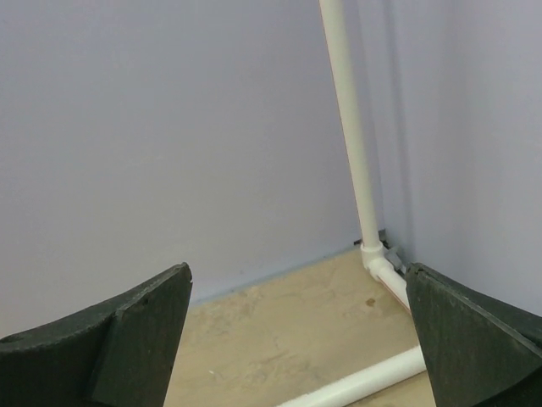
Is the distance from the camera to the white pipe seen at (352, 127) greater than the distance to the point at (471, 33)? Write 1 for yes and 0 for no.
1
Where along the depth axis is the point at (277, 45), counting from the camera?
519mm
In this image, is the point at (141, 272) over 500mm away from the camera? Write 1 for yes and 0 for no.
1
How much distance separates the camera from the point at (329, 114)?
572mm
